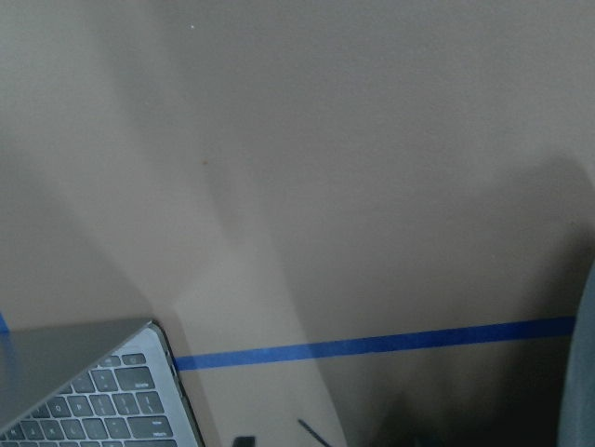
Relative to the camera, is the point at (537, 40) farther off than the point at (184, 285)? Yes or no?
No.
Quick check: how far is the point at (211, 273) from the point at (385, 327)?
10.2 centimetres.
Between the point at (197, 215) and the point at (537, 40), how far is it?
18.2 centimetres.
